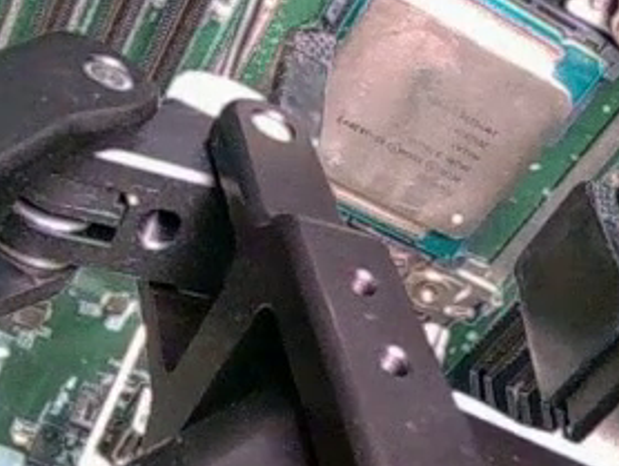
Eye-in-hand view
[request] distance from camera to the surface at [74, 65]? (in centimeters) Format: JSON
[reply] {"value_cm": 10.1}
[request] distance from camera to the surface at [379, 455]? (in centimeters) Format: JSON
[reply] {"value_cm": 6.5}
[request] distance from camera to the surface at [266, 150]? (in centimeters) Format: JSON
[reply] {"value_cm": 10.2}
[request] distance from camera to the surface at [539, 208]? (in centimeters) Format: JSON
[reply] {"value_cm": 17.8}
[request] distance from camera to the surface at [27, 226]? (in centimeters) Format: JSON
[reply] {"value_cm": 10.0}
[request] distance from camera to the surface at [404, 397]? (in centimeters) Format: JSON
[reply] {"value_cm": 7.2}
